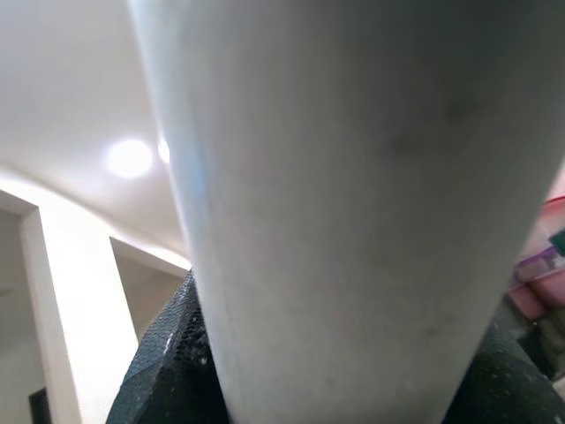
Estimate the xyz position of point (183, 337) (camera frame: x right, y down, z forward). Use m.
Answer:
(-0.018, 0.023, 0.064)

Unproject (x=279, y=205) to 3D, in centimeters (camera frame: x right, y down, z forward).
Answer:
(-0.1, 0.0, 4.9)

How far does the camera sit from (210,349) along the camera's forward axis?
0.064 meters

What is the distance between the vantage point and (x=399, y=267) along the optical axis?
2.05 inches

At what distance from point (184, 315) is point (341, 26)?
0.181 ft

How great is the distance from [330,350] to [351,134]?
3.6 centimetres

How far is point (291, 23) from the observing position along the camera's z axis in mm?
42

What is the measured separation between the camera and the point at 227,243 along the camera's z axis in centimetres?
5.6

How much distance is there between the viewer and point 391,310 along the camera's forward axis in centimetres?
5.6

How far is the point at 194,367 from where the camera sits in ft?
0.203

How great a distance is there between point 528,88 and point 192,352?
0.064m

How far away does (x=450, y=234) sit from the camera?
50 mm

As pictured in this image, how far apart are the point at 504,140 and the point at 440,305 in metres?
0.026

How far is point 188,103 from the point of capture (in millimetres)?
49

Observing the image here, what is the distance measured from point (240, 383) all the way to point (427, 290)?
3.5 centimetres

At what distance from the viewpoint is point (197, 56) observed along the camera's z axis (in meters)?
0.046

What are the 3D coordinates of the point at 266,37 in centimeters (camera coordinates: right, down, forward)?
(-0.2, -2.1, 4.3)
